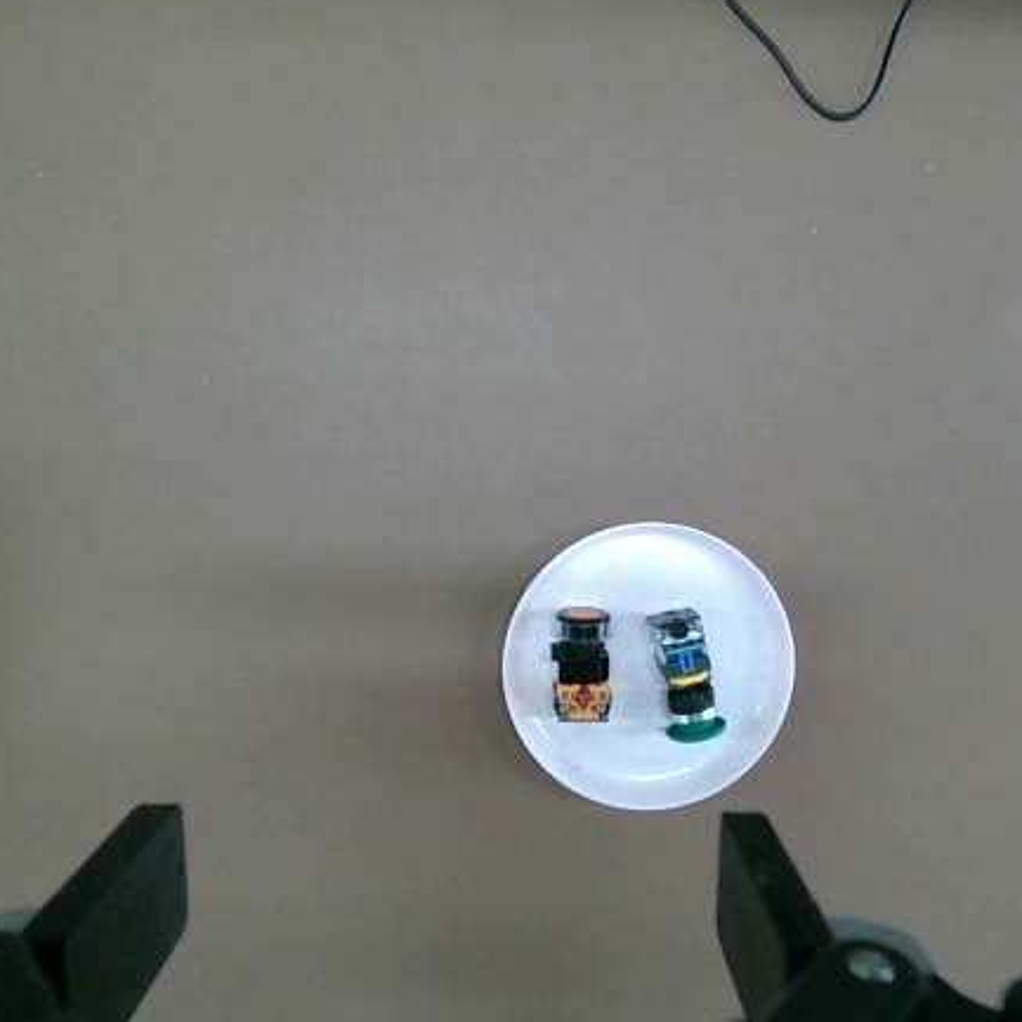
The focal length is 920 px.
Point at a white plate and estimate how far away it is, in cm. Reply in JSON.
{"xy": [638, 570], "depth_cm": 58.6}
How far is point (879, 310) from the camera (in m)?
0.58
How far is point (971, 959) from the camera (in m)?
0.61
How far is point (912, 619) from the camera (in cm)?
59.8
